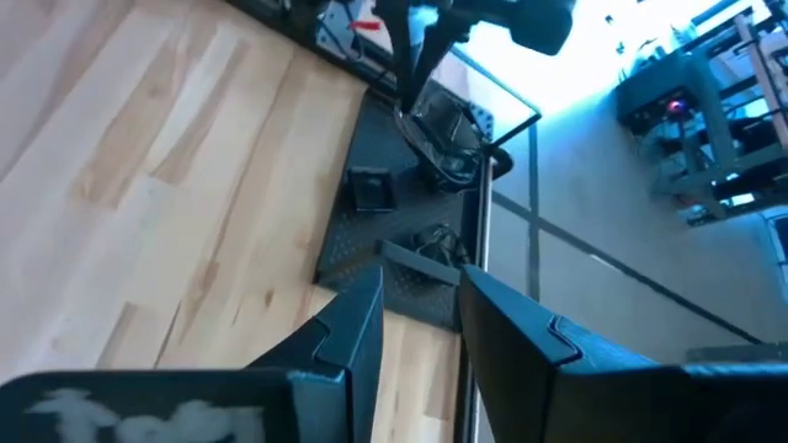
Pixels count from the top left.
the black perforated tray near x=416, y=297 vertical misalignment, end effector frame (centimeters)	down: 23.8
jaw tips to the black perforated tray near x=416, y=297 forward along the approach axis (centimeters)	38.1
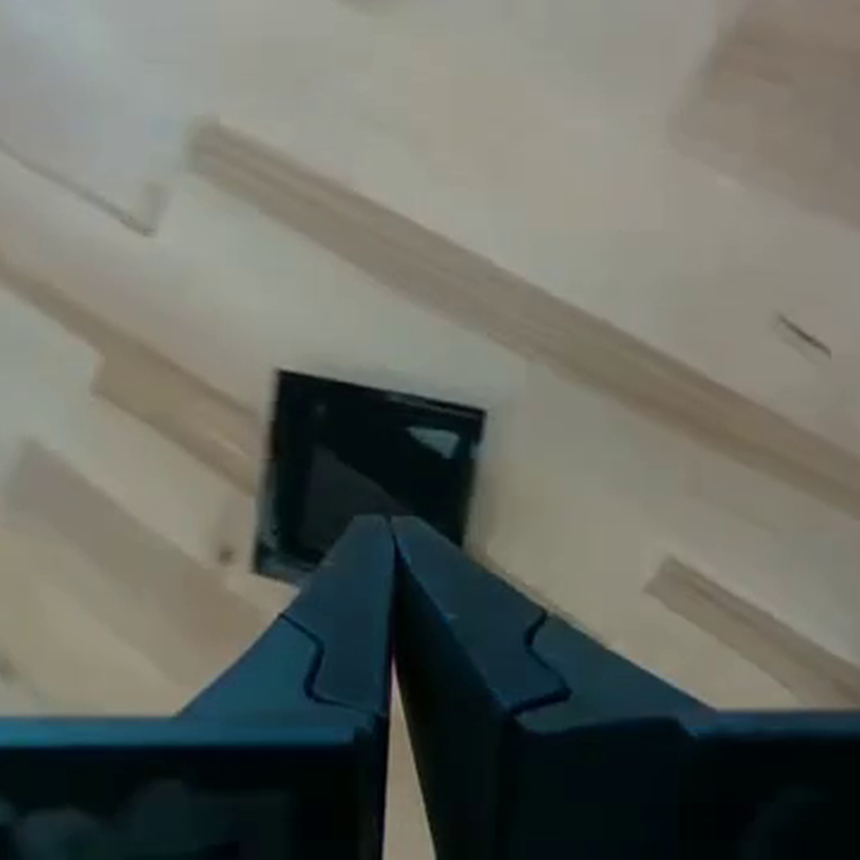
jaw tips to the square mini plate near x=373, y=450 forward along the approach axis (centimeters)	11.4
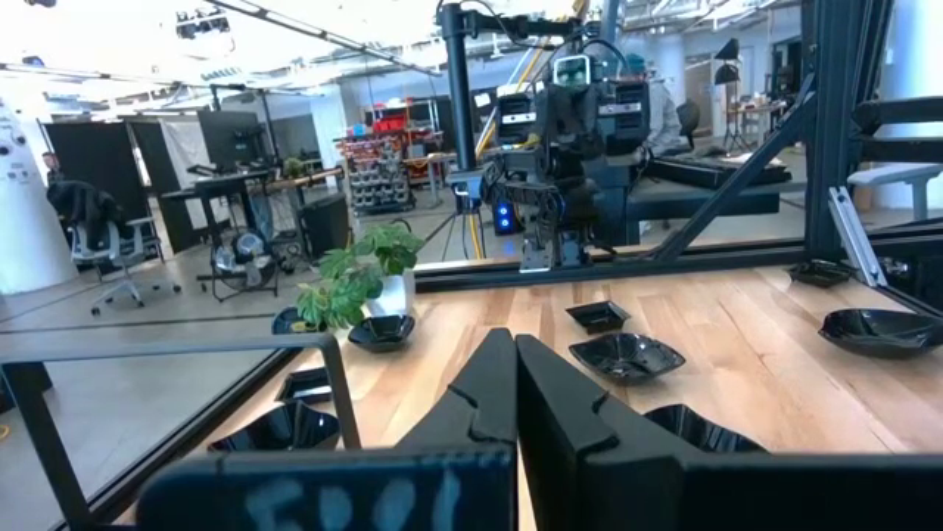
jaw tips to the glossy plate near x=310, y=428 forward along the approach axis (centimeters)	21.7
